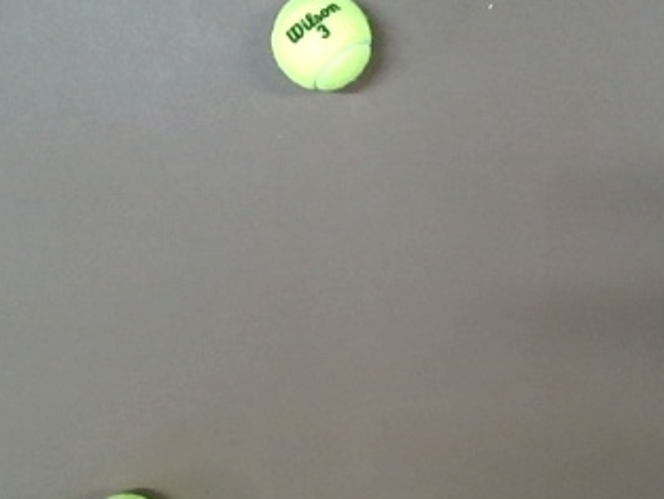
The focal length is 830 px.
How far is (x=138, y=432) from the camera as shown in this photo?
68.9 cm

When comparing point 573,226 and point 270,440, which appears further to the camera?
point 270,440

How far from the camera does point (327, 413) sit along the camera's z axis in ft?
2.18

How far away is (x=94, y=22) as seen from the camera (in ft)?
2.07

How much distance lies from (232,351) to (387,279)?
0.14m

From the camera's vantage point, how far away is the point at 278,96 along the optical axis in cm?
62.1

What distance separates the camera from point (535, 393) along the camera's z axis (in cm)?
63.8

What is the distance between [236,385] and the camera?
670mm

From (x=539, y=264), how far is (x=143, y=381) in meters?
0.33

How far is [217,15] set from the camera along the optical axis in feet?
2.02

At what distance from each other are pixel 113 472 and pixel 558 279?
0.40 m

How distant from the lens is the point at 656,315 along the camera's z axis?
0.61m

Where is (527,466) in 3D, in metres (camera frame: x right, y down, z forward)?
(0.157, 0.174, 0.650)

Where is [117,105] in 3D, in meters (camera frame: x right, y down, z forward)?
(-0.160, -0.109, 0.640)

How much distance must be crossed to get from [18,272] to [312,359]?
0.796ft

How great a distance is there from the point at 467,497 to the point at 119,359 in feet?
0.99

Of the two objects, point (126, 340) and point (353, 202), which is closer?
point (353, 202)

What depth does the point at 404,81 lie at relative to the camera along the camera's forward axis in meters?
0.61

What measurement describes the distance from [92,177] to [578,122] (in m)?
0.37

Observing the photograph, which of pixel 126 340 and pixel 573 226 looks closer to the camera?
pixel 573 226

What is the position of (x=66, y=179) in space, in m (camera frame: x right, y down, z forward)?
(-0.202, -0.054, 0.656)
